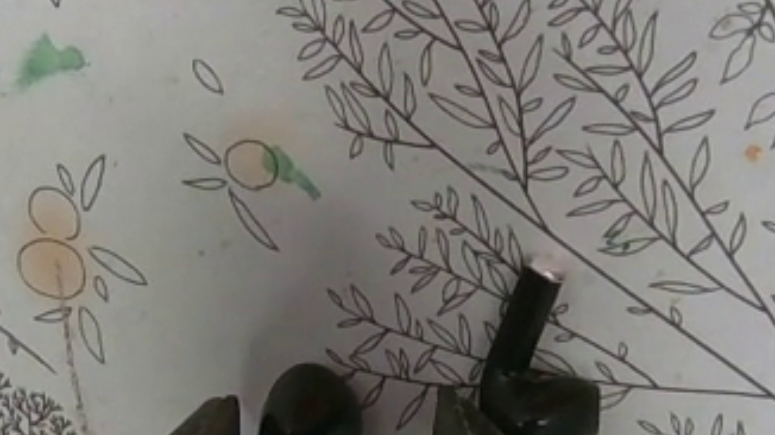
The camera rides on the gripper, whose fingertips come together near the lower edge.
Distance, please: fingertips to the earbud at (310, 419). About 4 mm from the earbud at (310, 419).
